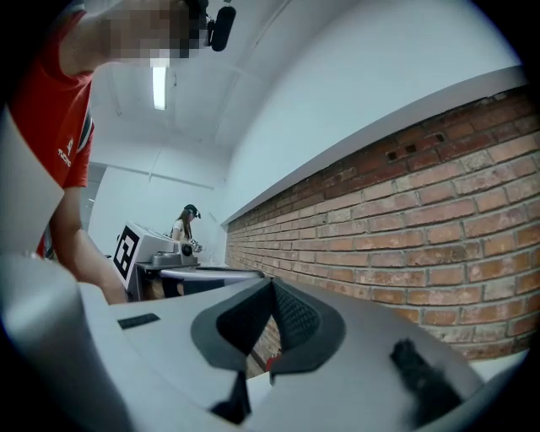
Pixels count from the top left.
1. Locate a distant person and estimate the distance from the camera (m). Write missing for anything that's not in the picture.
(186, 222), 1.6 m
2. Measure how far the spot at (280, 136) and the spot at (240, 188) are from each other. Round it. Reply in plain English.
A string stretched from the spot at (280, 136) to the spot at (240, 188) would measure 0.7 m.
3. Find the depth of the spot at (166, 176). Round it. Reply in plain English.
By my estimate, the spot at (166, 176) is 1.9 m from the camera.
